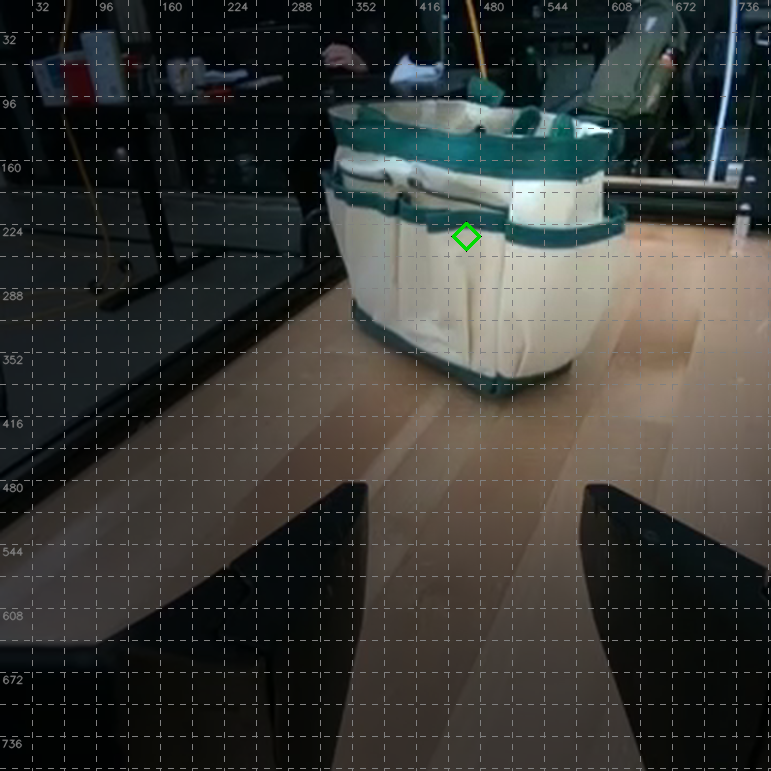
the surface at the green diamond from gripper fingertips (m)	0.27
